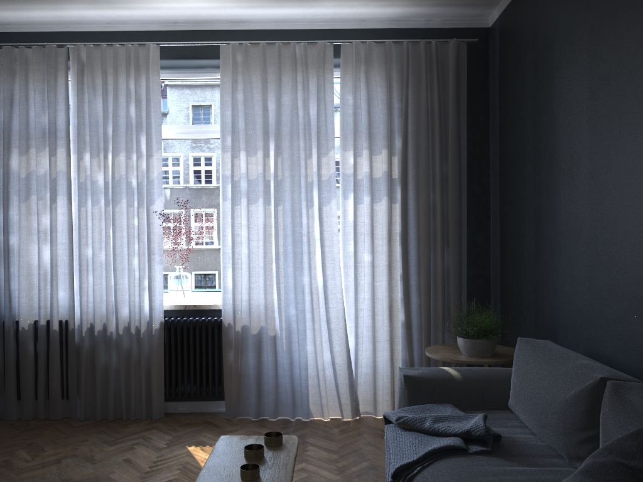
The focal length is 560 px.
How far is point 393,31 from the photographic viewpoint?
4290mm

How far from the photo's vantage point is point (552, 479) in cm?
205

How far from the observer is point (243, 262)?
13.6 feet

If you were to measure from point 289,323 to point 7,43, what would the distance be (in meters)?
3.05

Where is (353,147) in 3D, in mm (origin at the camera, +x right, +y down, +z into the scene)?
(235, -761, 4123)

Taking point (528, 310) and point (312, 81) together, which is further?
point (312, 81)

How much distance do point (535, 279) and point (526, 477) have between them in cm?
163

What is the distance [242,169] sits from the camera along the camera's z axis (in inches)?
162

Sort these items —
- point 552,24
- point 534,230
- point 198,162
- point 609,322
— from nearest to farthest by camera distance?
point 609,322 → point 552,24 → point 534,230 → point 198,162

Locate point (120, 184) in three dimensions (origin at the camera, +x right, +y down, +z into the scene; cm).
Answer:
(-148, -48, 412)

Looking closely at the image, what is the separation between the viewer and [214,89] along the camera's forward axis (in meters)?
4.50

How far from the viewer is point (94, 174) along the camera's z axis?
408 cm

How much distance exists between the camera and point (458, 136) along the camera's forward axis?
4.09 m

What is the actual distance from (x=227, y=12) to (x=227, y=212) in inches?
57.8

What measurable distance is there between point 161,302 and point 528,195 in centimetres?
269

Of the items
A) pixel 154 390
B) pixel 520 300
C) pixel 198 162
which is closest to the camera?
pixel 520 300

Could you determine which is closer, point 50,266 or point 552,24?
point 552,24

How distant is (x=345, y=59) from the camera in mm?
4115

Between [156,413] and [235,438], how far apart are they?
2.19 m

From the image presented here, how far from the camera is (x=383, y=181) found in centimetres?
413

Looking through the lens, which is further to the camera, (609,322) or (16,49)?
(16,49)

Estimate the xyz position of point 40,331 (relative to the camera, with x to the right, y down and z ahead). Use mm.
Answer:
(-2085, 607, 4132)

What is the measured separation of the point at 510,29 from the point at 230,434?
11.1 feet
